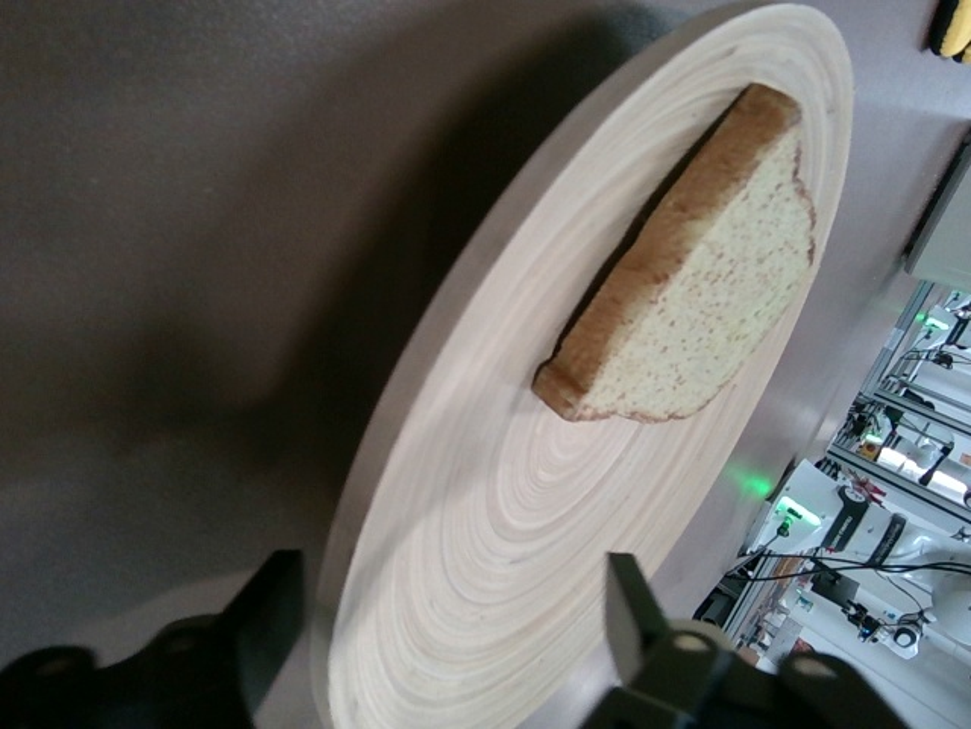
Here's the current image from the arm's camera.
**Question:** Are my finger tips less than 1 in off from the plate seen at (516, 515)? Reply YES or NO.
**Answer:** NO

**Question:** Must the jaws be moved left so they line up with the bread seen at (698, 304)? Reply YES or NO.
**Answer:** NO

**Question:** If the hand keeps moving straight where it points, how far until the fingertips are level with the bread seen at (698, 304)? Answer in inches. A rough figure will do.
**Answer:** 2 in

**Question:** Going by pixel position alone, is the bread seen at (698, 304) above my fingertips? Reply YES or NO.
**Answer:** YES

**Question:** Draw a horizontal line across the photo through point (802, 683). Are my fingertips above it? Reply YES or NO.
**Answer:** YES

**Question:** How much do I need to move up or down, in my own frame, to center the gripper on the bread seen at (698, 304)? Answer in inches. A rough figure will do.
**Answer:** Up 3 in

